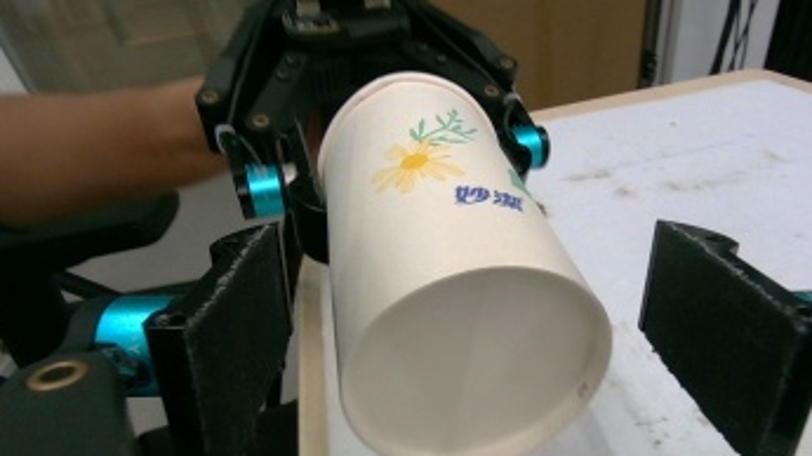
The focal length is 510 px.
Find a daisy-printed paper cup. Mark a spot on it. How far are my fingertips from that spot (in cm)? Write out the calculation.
Where the fingertips would meet: at (466, 311), depth: about 11.2 cm
Daisy-printed paper cup: at (476, 337), depth: about 8.3 cm
Ahead = object depth - fingertip depth = 8.3 - 11.2 = -2.9 cm
Right of the fingertips: about -0.1 cm
Down from the fingertips: about 0.3 cm
Distance = sqrt(ahead^2 + right^2 + down^2) = sqrt((-2.9)^2 + (-0.1)^2 + 0.3^2) = 2.9 cm
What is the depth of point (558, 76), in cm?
182.7
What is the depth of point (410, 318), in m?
0.079
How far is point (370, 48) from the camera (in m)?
0.195
